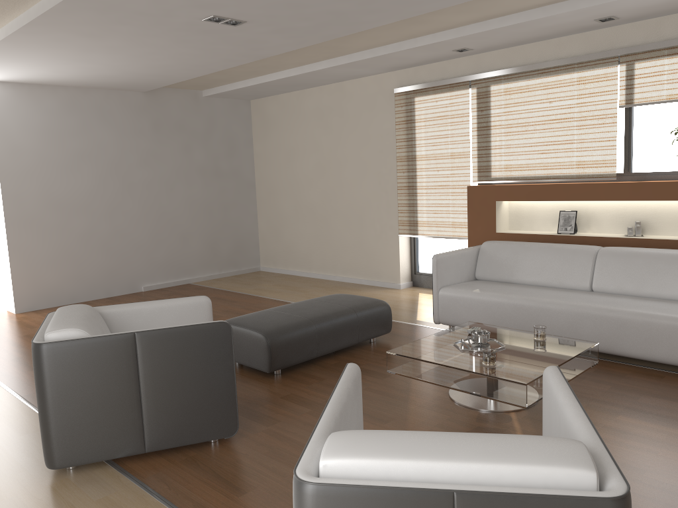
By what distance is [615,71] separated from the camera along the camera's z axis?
4.97 metres

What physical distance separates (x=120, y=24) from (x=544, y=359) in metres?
3.67

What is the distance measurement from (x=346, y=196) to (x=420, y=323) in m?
2.56

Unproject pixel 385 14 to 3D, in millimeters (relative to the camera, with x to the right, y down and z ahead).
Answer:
(335, -1748, 4277)

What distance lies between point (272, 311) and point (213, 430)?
1.61m

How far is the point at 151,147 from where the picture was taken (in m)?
7.51

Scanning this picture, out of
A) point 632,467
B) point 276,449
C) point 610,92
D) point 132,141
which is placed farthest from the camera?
point 132,141

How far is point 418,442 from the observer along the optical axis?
1.41 meters

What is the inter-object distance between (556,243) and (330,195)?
132 inches

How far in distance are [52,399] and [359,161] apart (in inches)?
200

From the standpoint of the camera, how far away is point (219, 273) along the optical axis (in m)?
8.35

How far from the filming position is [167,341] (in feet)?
9.33

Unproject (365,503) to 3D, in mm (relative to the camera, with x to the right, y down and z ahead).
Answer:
(60, 559, 1316)

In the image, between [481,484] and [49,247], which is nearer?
[481,484]

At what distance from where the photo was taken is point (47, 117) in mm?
6599

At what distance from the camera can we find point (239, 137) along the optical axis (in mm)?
8445

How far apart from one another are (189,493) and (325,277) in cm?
534

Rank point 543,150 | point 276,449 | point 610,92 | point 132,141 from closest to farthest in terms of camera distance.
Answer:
point 276,449 < point 610,92 < point 543,150 < point 132,141

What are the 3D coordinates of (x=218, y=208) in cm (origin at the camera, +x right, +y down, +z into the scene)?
(-170, -64, 826)

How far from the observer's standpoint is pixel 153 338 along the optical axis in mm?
2820

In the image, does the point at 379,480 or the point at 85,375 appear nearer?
the point at 379,480

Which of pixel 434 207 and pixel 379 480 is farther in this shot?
pixel 434 207

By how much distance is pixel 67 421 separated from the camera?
272 centimetres
